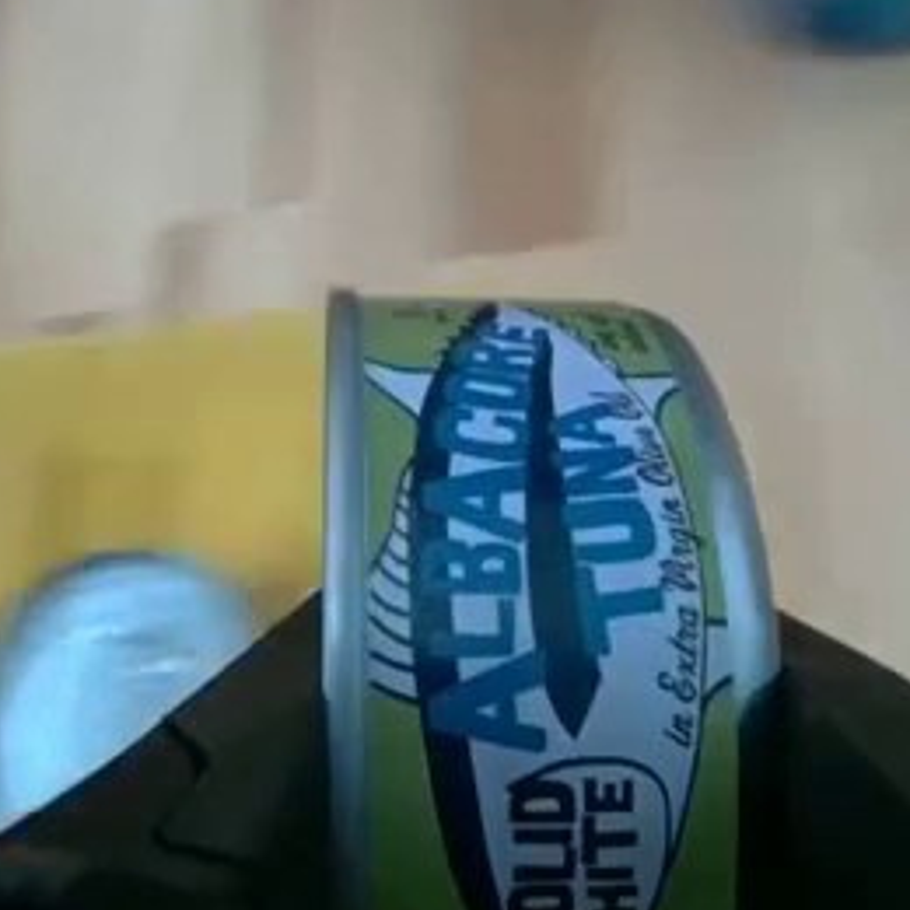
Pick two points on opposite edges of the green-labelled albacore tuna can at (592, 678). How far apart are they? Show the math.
Physical size ~ 3.2 cm
Edges: (327, 678), (768, 678)
Apparent size = 768 - 327 = 441 px
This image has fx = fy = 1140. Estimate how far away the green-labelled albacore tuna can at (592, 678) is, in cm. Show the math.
Depth = focal length * physical size / apparent size = 1140 * 3.2 / 441 = 8.3 cm
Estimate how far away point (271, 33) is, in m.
0.348
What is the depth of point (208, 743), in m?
0.072
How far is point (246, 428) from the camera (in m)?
0.307
